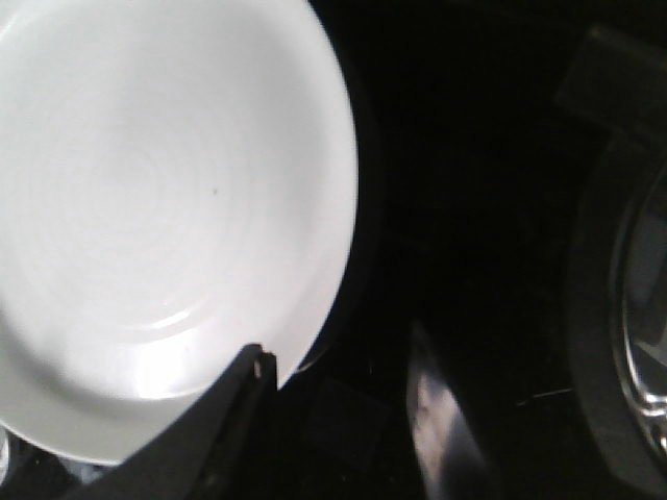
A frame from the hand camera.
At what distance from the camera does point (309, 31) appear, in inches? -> Approx. 6 inches.
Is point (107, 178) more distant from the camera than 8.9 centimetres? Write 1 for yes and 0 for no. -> 1
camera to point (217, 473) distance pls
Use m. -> Approx. 0.07 metres.
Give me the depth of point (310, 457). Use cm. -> Approx. 18 centimetres.
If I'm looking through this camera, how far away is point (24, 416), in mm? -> Approx. 188 millimetres.
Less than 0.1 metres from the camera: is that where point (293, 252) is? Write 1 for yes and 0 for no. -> 0
